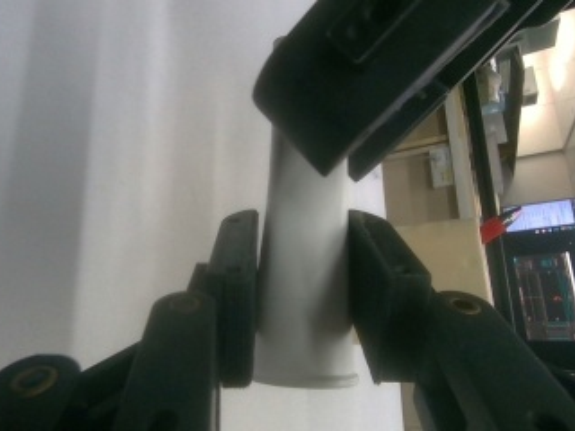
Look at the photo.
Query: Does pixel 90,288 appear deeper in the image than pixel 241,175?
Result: no
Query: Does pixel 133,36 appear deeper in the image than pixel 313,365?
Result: yes
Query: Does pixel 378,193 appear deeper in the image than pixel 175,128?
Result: yes
